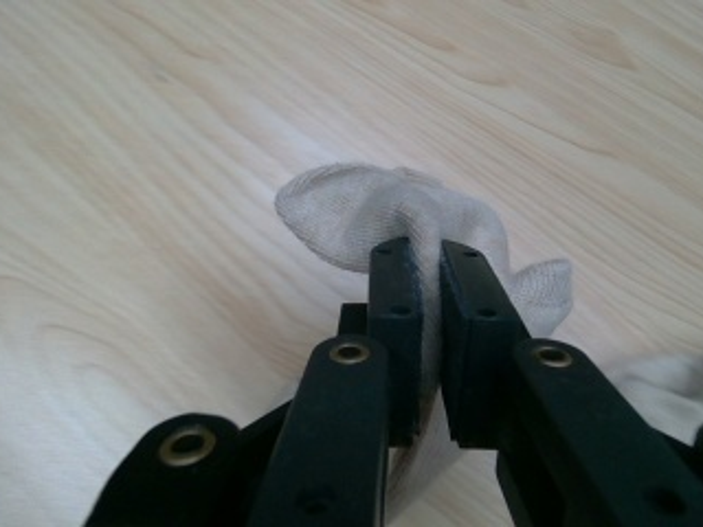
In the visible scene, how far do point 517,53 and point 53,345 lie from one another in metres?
0.254

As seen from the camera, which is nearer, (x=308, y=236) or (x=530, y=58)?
(x=308, y=236)

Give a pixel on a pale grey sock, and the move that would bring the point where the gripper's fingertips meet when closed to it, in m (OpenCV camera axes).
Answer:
(403, 207), offset (-0.004, -0.020, 0.000)

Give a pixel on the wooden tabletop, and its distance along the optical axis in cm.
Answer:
(84,220), 20.0 cm

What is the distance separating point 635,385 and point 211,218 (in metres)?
0.182

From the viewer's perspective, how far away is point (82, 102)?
0.222 m

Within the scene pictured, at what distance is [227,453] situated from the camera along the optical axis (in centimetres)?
5.9

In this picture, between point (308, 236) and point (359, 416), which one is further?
point (308, 236)

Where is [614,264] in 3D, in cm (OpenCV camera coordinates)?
(11.8, 0.1, 20.6)

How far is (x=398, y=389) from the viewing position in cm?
7.8

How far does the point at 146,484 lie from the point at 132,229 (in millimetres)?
164

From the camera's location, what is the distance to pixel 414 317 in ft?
0.249

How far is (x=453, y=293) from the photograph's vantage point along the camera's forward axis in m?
0.084

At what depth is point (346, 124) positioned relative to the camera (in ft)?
0.740

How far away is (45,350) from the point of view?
178mm

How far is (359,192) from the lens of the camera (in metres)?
0.122

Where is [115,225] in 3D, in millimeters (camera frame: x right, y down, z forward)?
(-95, -16, 199)

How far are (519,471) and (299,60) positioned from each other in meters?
0.221

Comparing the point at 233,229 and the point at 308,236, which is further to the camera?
the point at 233,229
